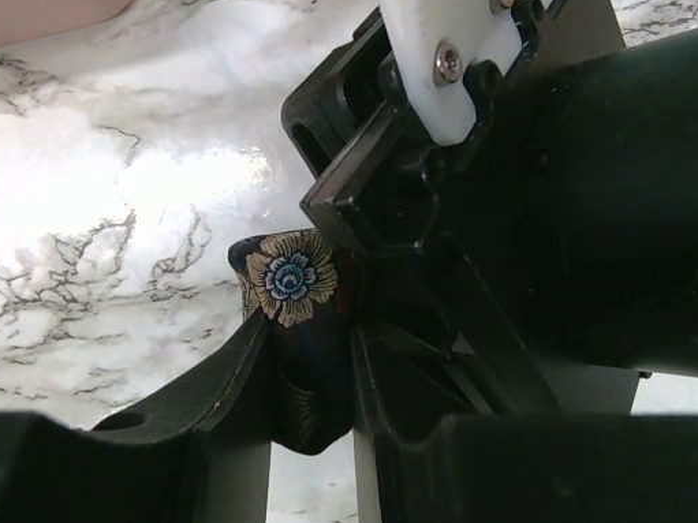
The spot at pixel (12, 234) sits 19.0 centimetres from the camera.
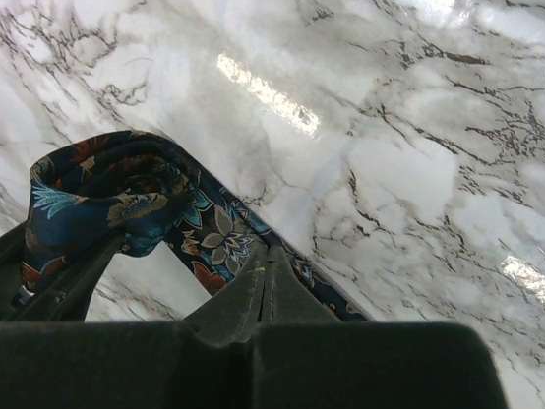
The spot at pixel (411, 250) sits 15.4 centimetres from the camera.
